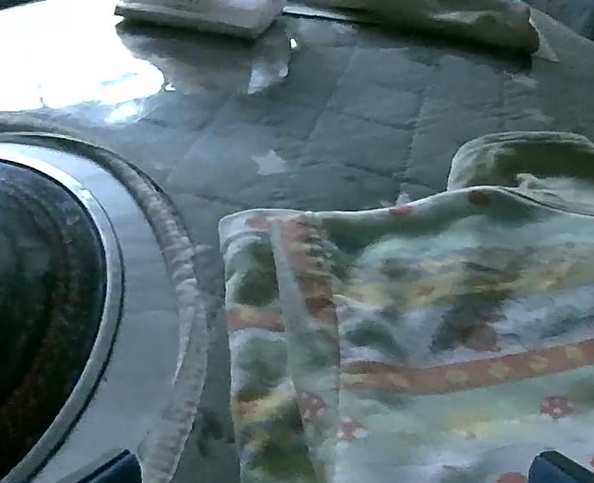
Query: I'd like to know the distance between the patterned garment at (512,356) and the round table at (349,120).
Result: 18.9 cm.
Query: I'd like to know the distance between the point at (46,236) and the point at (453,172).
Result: 19.7 cm.
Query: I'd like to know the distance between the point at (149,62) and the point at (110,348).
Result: 24.0 cm.
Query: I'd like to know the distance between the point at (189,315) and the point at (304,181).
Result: 10.1 cm.
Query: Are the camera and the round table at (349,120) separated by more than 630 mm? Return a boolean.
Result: False
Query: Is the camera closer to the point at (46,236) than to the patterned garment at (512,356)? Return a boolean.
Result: False
